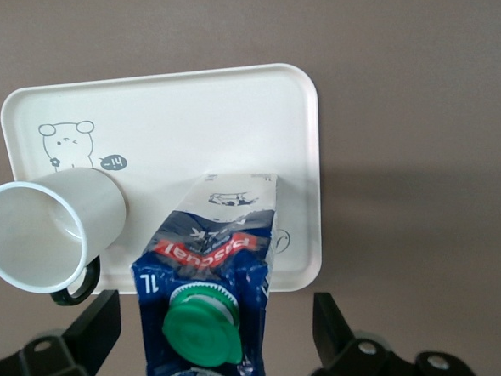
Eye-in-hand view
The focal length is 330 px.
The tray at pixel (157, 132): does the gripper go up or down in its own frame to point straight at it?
up
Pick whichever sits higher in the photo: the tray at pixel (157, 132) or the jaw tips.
the tray at pixel (157, 132)
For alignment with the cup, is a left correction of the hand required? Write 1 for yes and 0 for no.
1
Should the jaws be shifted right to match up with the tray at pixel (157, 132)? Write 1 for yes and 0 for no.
0
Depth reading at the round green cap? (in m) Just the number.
0.129
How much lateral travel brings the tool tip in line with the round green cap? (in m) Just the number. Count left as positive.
+0.005
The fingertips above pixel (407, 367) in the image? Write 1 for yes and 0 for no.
1
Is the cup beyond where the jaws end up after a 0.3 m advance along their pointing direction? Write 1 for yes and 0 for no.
0
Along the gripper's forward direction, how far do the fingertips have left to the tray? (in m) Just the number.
0.169
